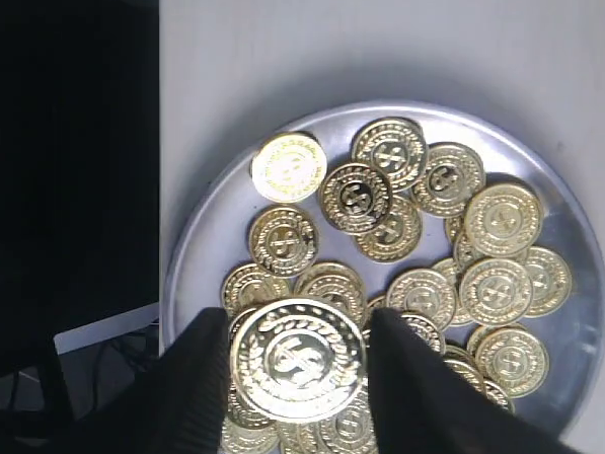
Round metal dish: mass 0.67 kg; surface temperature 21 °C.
Check whether the distance from the camera to the point at (182,413) is below 4 cm. Yes or no? -> No
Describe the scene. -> A dark two-fingered gripper holds up a gold coin close to the camera. Below it, many similar gold coins lie scattered and overlapping on a round silver plate. The plate rests on a pale surface, with a large black area at the left.
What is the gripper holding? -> The gripper is holding a round gold coin with a dollar-like symbol on it.
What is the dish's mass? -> The dish's mass is 0.67 kg.
What's the distance to the plate at (211,236) from the camera position? No need to be exact. -> About 23 cm
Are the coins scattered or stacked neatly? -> Scattered
